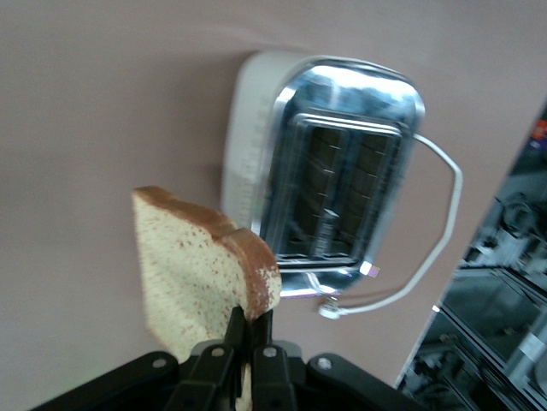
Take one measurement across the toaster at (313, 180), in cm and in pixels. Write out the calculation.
Actual size ~ 24.4 cm
Edge pixels: (290, 296), (338, 57)
Apparent size = sqrt((338 - 290)**2 + (296 - 57)**2) = 244 px
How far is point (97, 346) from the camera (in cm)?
53.3
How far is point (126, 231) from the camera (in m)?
0.463
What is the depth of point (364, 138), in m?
0.343
